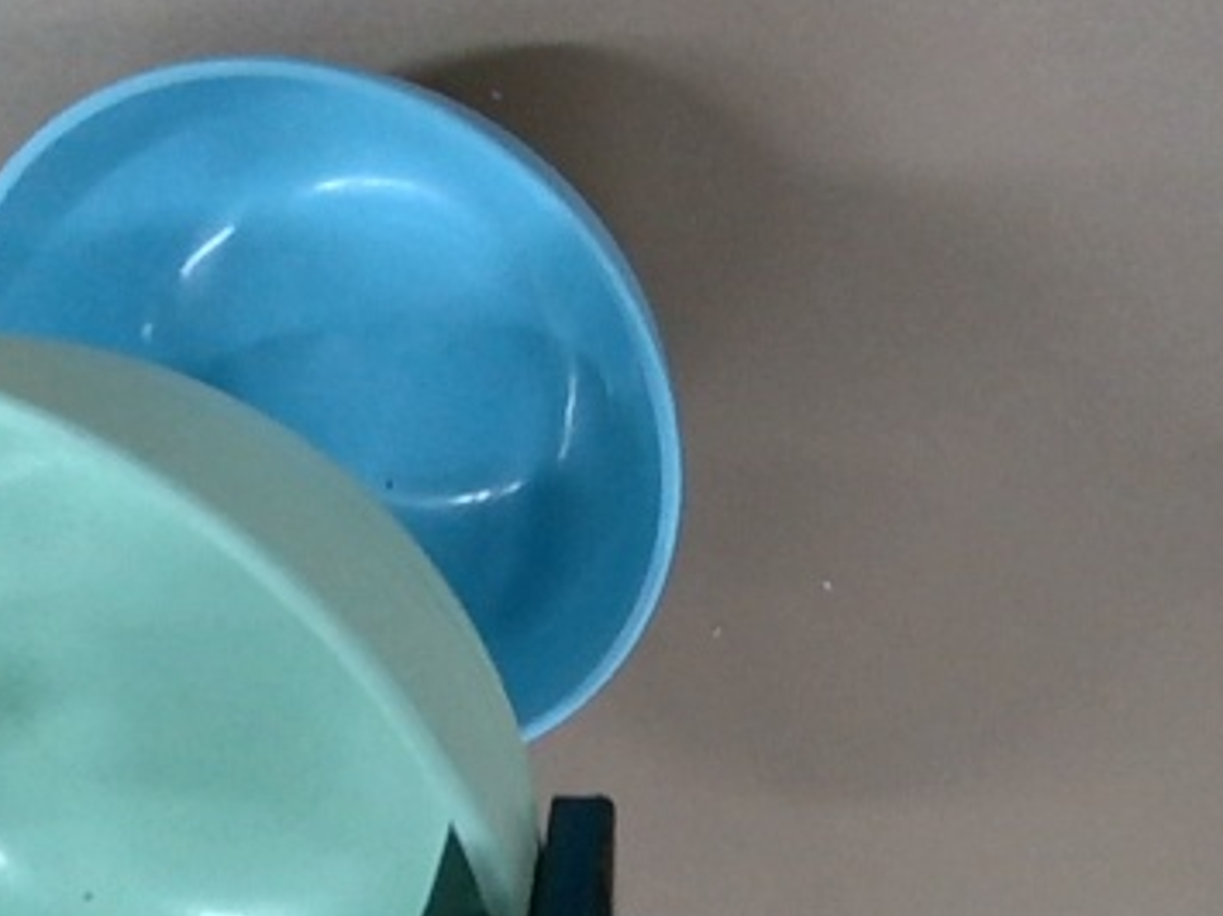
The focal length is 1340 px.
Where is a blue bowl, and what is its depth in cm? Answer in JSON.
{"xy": [311, 239], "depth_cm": 25.8}
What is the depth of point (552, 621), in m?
0.256
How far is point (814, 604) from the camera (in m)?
0.278
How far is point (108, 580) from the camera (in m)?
0.169
